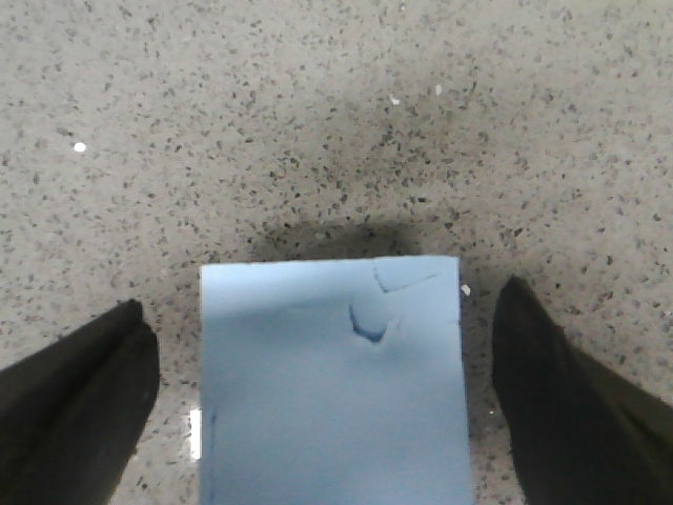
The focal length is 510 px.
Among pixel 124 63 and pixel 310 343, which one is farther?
pixel 124 63

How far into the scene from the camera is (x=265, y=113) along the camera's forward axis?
183 millimetres

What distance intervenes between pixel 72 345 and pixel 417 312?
6.8 centimetres

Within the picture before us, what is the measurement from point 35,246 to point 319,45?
123 millimetres

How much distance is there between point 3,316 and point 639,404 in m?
0.191

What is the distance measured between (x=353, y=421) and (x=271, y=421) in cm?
1.8

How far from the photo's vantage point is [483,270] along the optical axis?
17.2cm

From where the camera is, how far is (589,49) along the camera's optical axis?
17.9cm

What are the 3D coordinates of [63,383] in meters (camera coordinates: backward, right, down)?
(-0.072, -0.038, 0.021)

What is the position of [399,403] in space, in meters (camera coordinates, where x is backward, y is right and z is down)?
(-0.112, 0.013, 0.038)

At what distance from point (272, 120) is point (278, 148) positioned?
0.011 m

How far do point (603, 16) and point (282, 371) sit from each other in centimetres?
16.3

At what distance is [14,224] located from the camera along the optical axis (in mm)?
184

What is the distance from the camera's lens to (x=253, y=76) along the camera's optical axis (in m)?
0.185

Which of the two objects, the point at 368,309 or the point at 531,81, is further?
the point at 531,81

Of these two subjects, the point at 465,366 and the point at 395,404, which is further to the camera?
the point at 465,366

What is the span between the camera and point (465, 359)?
16.9 cm

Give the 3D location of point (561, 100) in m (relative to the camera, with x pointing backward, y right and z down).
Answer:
(-0.178, 0.077, -0.044)

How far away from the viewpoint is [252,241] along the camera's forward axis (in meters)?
0.178

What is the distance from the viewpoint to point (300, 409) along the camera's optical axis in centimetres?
11.3

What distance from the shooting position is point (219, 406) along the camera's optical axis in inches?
4.50
